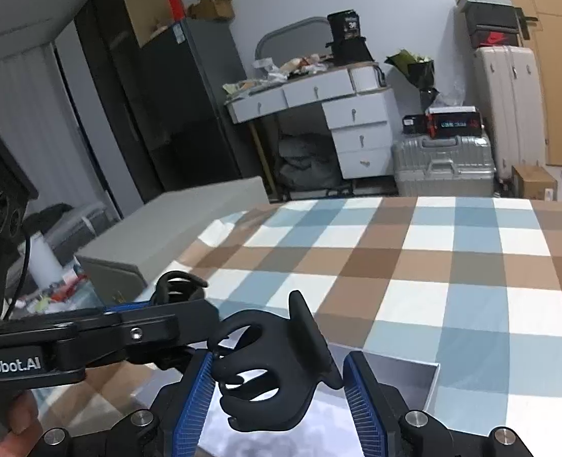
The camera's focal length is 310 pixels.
- Farther one, the surface at column 68, row 396 or the surface at column 253, row 409?
= surface at column 68, row 396
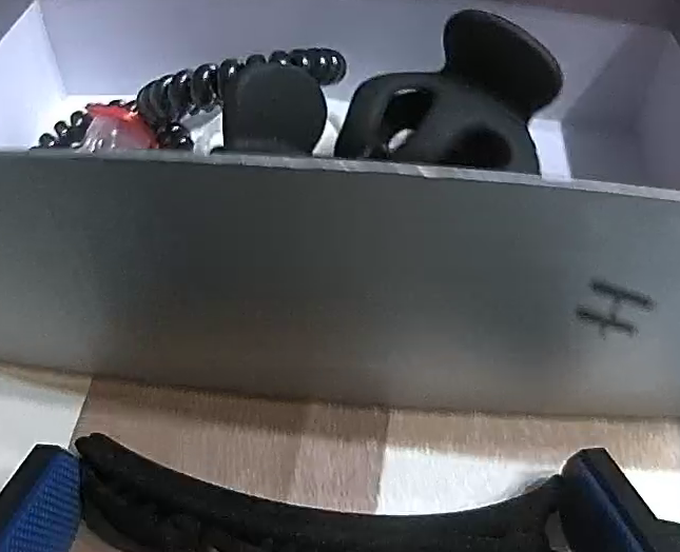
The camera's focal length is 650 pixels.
- Farther one, the surface at column 125, row 426 or the box at column 328, row 280?
= surface at column 125, row 426
